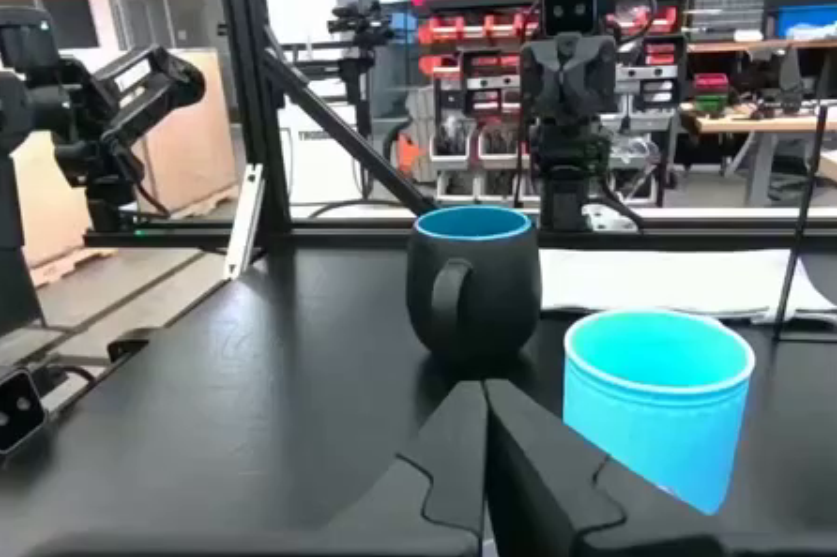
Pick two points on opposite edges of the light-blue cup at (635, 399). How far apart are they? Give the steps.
Physical span ≈ 8.2 cm
Edges: (563, 383), (742, 423)
Span in pixels = √((742 - 563)² + (423 - 383)²) = 183 px
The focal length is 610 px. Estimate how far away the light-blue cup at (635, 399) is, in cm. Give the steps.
Distance = focal length × physical span / span in pixels = 610 × 8.2 / 183 = 27.3 cm
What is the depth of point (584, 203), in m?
0.704
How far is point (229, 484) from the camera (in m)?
0.360
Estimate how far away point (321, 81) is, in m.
3.531
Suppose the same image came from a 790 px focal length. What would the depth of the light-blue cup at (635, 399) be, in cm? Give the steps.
Distance = focal length × physical span / span in pixels = 790 × 8.2 / 183 = 35.4 cm
